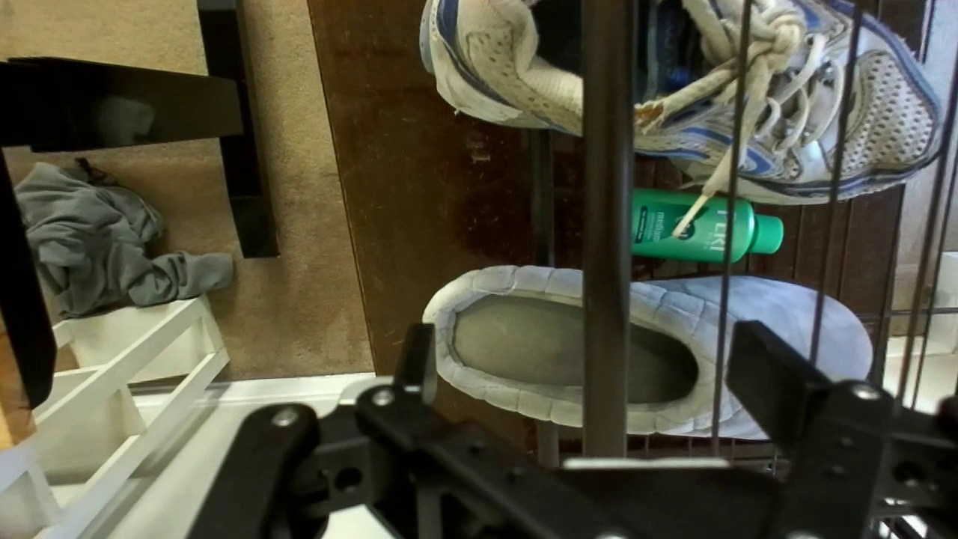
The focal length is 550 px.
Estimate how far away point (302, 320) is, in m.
1.355
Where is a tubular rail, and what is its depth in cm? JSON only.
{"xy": [608, 188], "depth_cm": 15.4}
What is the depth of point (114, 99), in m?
0.691
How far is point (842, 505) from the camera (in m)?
0.076
